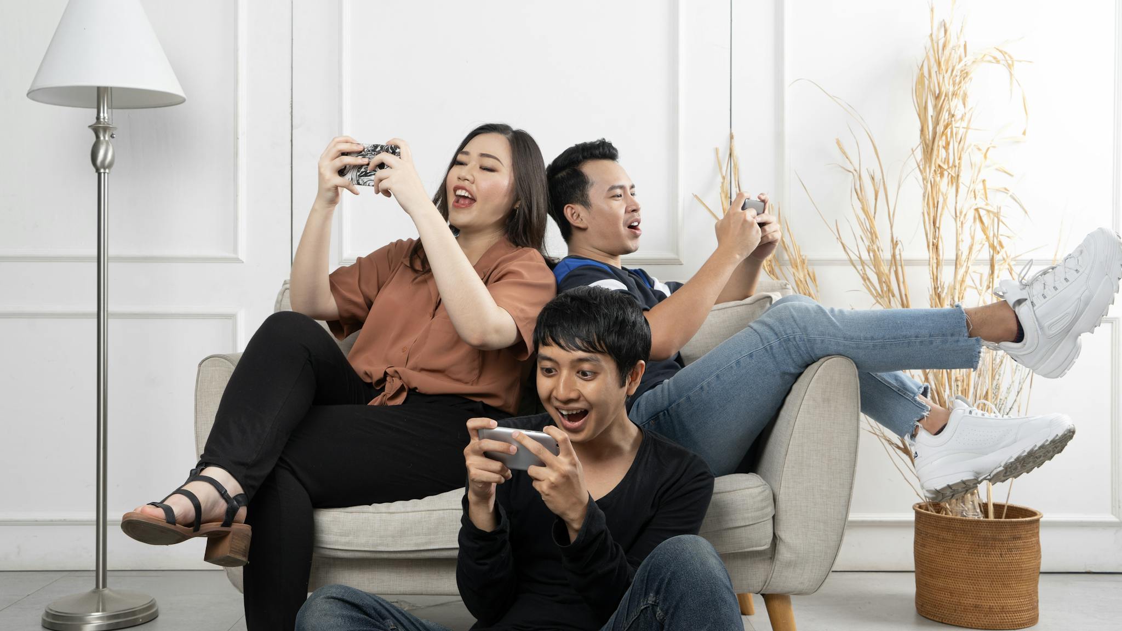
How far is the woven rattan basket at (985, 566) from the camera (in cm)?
211.3
